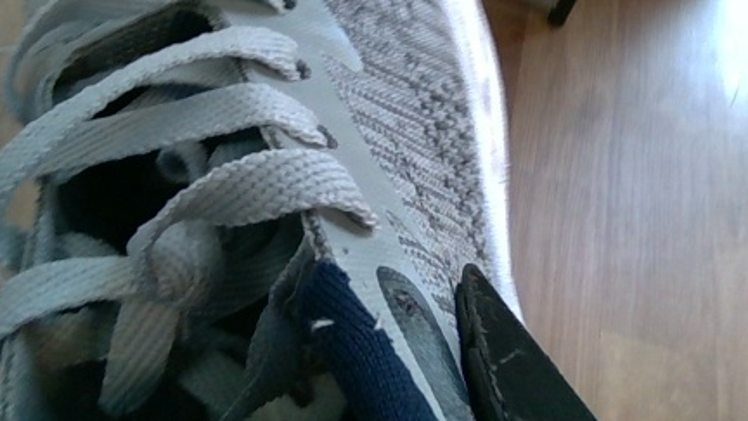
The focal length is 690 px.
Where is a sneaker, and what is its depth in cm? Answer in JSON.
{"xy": [283, 307], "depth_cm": 7.7}
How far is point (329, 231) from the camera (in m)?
0.077
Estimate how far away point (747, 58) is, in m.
0.828
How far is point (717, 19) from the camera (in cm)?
86.2
